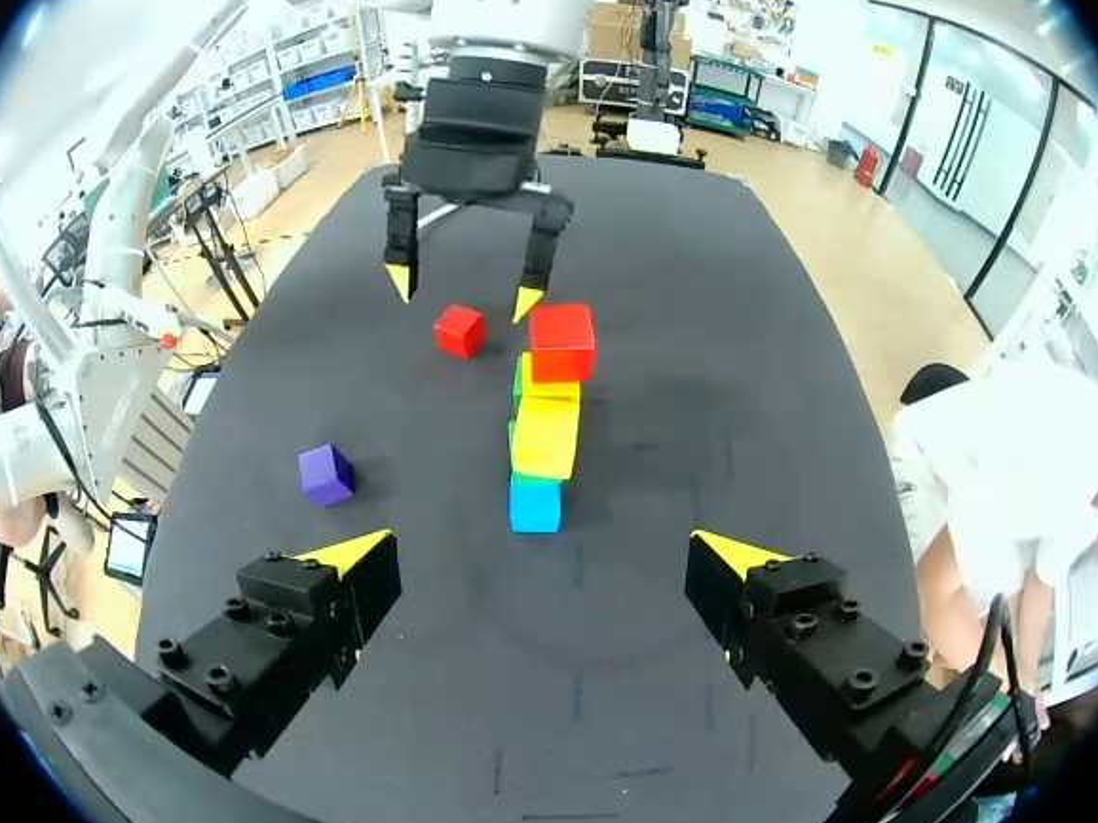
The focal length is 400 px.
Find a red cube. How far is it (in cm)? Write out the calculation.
Pixel: (565, 339)
Edges: (561, 307), (565, 381)
Size in the image = √((565 - 561)² + (381 - 307)²) = 74 px
Actual size ≈ 3.8 cm
Distance from the camera = focal length × actual size / size in the image = 400 × 3.8 / 74 = 20.5 cm
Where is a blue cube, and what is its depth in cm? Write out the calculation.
Pixel: (534, 500)
Edges: (510, 503), (561, 503)
Size in the image = 561 - 510 = 51 px
Actual size ≈ 3.1 cm
Distance from the camera = focal length × actual size / size in the image = 400 × 3.1 / 51 = 24.3 cm
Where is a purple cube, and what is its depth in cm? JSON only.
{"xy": [327, 481], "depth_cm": 23.2}
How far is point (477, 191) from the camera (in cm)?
17.7
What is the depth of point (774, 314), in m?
0.383
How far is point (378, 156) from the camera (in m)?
2.438
